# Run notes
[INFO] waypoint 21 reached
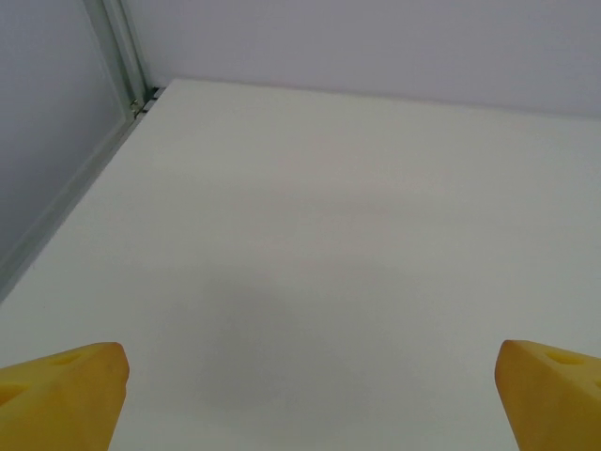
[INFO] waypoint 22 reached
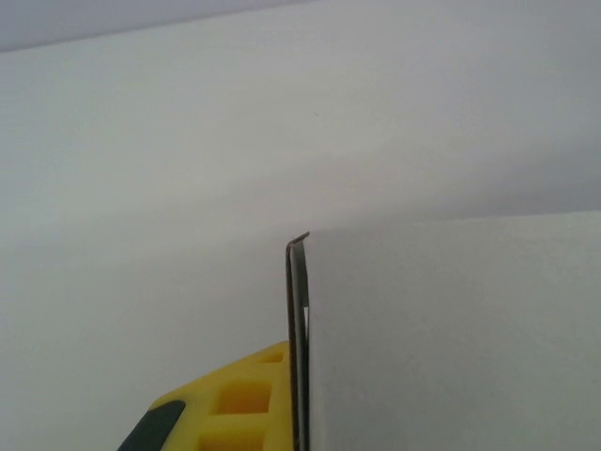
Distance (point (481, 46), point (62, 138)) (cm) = 43
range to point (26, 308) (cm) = 22
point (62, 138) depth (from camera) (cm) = 31
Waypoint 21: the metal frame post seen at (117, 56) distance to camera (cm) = 41
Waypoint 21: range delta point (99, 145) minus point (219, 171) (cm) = 6
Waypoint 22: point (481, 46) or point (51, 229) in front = point (51, 229)
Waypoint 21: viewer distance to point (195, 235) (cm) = 30
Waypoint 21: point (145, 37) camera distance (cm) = 41
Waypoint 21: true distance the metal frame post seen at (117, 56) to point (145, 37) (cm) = 4
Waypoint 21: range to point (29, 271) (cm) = 27
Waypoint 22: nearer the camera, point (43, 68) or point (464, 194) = point (464, 194)
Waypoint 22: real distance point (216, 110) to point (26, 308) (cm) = 21
